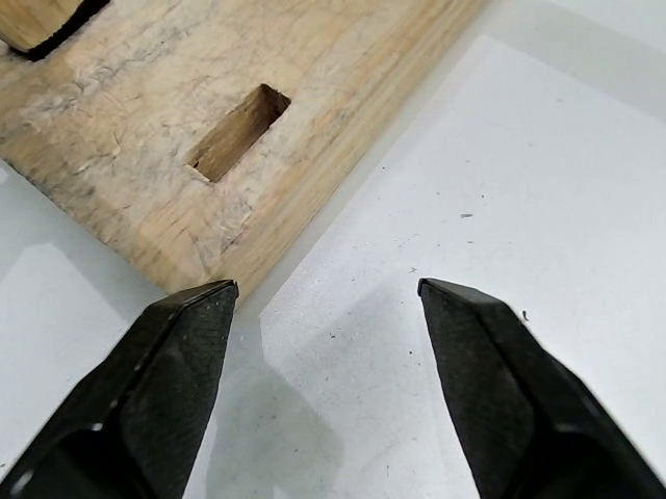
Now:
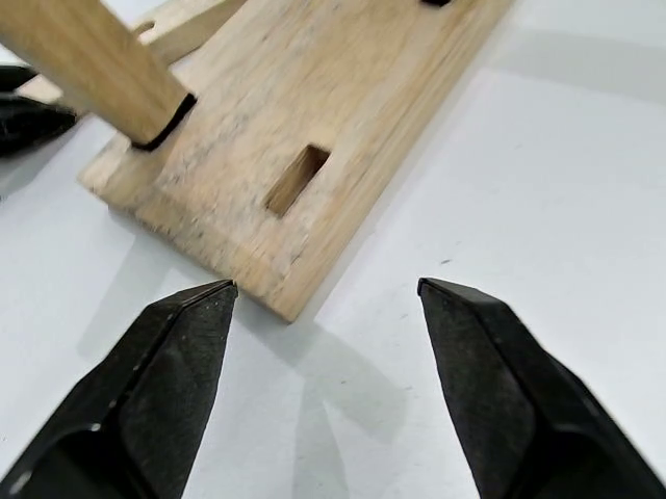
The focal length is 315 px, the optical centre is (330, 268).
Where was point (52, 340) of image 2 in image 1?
out of view
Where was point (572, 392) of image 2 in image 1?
on the gripper
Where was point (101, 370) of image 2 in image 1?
on the gripper
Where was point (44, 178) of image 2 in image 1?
out of view
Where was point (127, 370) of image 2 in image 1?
on the gripper
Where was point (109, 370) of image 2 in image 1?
on the gripper
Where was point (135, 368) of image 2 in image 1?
on the gripper
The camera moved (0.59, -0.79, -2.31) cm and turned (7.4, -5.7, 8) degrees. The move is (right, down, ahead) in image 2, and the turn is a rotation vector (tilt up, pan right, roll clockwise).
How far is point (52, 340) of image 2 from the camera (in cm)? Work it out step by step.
Same point in image 1: out of view, so can't triangulate
Estimated depth: about 16.1 cm
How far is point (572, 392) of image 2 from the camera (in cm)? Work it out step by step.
Same point in image 1: it moves with the camera, so can't triangulate
Estimated depth: about 5.4 cm
